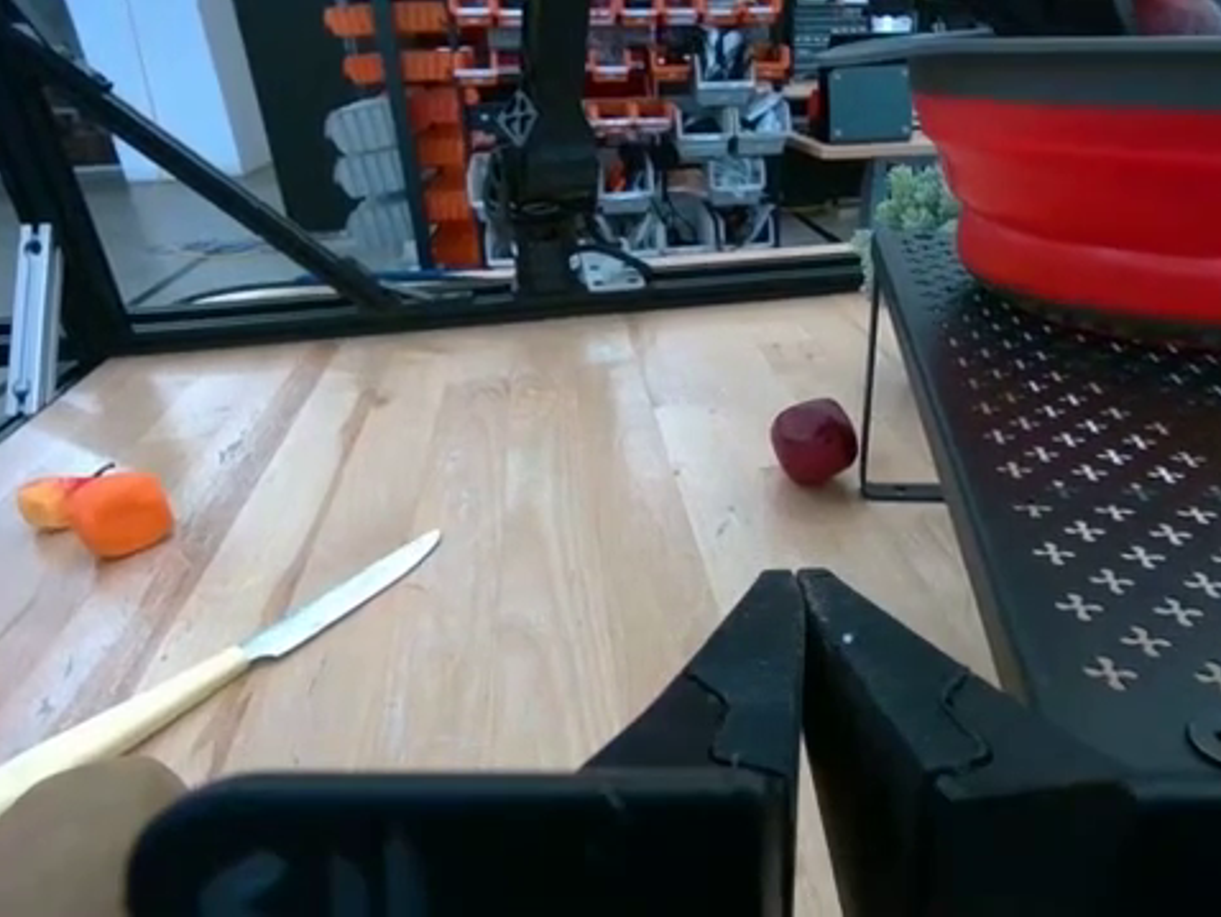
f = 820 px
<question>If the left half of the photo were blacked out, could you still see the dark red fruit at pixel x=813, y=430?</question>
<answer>Yes.</answer>
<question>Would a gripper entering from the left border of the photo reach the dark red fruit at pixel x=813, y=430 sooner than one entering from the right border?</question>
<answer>No.</answer>
